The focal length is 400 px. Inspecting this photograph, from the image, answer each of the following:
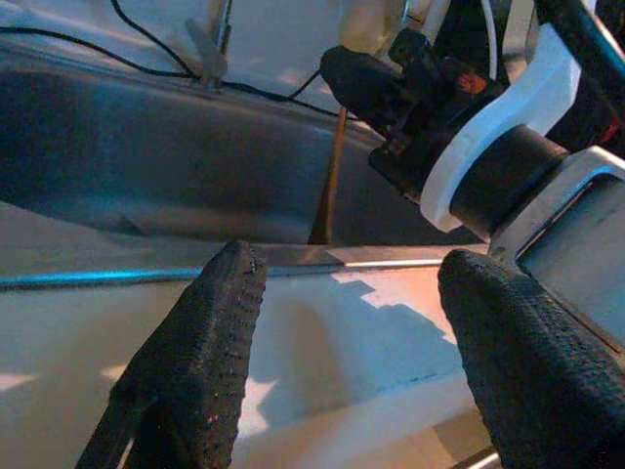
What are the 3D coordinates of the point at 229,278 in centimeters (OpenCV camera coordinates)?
(-1.8, 0.9, 8.1)

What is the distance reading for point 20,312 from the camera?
4.14 inches

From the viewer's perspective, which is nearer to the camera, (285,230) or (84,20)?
(84,20)

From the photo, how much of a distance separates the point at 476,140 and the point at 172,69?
0.484 meters

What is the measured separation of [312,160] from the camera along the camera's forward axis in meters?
0.578

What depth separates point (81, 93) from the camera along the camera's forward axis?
1.315ft

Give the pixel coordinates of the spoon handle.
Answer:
(329,176)

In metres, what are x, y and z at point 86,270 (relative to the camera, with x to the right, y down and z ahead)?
(-0.071, 0.010, 0.120)

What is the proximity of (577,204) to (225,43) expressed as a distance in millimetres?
496

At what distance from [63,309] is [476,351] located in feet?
0.354

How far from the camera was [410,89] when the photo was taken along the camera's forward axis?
161 mm

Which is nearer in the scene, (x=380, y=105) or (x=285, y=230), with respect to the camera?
(x=380, y=105)

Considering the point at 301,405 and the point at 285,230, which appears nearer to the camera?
the point at 301,405

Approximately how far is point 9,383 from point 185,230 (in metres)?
0.435

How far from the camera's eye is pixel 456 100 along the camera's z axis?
0.503 feet

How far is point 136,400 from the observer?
5.8 centimetres

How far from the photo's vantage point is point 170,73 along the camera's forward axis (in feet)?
1.678

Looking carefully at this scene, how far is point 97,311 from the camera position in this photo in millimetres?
112
